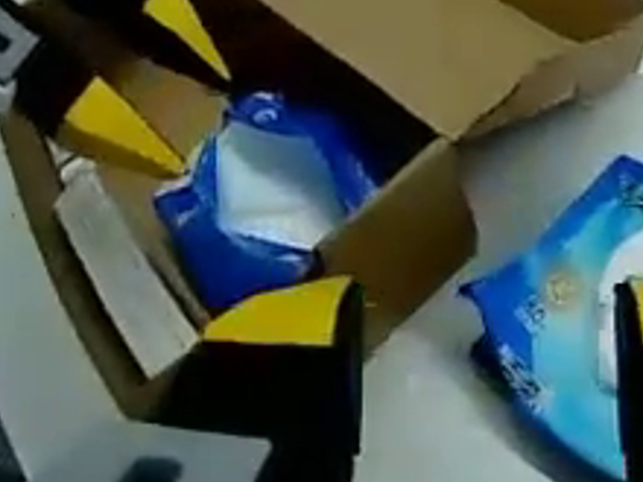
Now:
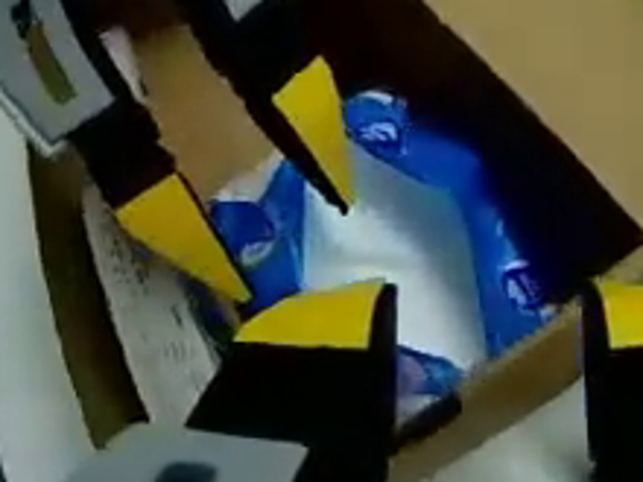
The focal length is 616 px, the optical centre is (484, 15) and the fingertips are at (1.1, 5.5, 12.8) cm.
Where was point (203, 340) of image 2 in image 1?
[158, 278]
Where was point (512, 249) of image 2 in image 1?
[371, 183]
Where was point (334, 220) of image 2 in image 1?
[238, 182]
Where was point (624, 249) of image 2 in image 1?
[421, 146]
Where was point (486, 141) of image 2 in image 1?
[341, 108]
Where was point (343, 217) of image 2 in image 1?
[245, 179]
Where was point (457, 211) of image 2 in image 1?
[324, 161]
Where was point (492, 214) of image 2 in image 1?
[352, 159]
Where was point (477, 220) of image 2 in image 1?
[341, 165]
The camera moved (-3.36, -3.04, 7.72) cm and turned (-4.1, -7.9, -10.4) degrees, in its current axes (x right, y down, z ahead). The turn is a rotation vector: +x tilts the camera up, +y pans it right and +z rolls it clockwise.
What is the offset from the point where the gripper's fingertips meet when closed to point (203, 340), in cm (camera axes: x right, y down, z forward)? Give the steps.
In image 1: (158, 278)
Lens distortion: too large to triangulate
Estimated depth ≈ 14.8 cm
Right of the camera ≈ -8.2 cm
Down from the camera ≈ 9.5 cm
From the fingertips = (right, down, depth) - fingertips = (-8.2, 9.5, 14.8) - (1.1, 5.5, 12.8) = (-9.3, 4.0, 2.0) cm
Would closing now pinch that exact spot? no
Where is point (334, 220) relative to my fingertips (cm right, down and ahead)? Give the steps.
In image 1: (238, 182)
Lens distortion: significant, but it mostly cancels in the depth
With the camera's turn undone = (238, 182) rotated by (4.1, 7.9, 10.4) degrees = (314, 93)
Shift in y = 93 - 220 = -127 px
Pixels from centre = 93 - 15 = 78 px
Depth = (focal length * move down - pixels from centre * move ahead) / shift = (616 * (-3.04) - 78 * 7.72) / (-127) = (-1872.64 - 602.16) / (-127) = -2474.8 / (-127) = 19.5 cm
Right of the camera ≈ -5.0 cm
Down from the camera ≈ 6.9 cm
From the fingertips = (right, down, depth) - fingertips = (-5.0, 6.9, 19.5) - (1.1, 5.5, 12.8) = (-6.1, 1.4, 6.7) cm
Would closing now pinch that exact spot? no
